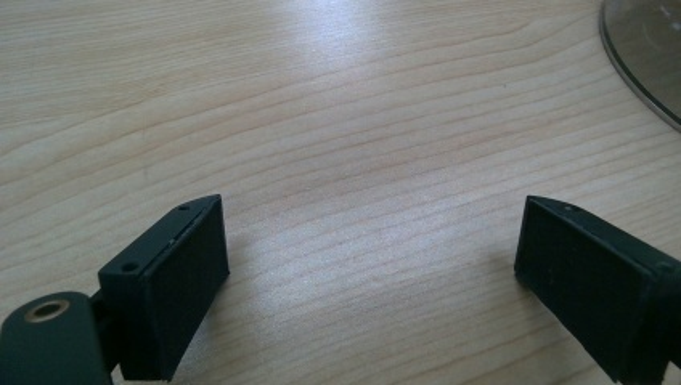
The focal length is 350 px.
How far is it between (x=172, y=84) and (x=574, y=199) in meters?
0.150

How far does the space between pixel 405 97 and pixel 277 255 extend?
76mm

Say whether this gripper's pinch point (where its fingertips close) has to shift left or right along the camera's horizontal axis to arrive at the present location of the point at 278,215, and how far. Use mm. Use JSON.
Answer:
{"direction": "left", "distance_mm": 29}

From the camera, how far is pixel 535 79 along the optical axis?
0.136m

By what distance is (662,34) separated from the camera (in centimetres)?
13.8

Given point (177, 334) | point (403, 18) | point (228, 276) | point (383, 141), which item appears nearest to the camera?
point (177, 334)

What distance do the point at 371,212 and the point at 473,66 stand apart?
7.7cm

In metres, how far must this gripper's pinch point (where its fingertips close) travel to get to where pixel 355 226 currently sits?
0.008

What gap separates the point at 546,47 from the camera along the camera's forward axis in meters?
0.145

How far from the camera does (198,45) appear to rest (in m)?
0.145

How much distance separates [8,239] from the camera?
0.106m

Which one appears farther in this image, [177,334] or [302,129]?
[302,129]

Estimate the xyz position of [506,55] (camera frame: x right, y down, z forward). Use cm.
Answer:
(6.8, -5.7, 14.2)

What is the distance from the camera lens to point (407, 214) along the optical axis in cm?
10.9

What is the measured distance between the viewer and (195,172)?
11.7 cm

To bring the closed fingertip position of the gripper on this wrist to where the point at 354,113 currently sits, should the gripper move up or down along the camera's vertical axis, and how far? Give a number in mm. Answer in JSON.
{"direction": "up", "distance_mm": 37}

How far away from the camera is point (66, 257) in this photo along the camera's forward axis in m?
0.104

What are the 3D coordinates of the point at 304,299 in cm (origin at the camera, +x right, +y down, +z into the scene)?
(-1.0, 3.0, 9.7)

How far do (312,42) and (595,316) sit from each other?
13.3cm

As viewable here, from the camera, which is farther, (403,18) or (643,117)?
(403,18)

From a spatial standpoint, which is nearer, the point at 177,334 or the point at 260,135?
the point at 177,334

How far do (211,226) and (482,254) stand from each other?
76mm

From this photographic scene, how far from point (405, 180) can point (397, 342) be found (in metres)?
0.050

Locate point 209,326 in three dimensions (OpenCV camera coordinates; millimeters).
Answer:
(-36, 36, 94)

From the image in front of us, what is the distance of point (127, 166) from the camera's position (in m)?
0.118

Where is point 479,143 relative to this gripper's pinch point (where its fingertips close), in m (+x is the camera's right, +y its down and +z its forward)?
(0.039, -0.025, 0.008)

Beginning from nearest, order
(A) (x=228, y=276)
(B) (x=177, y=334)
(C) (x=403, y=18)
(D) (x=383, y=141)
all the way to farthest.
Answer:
1. (B) (x=177, y=334)
2. (A) (x=228, y=276)
3. (D) (x=383, y=141)
4. (C) (x=403, y=18)
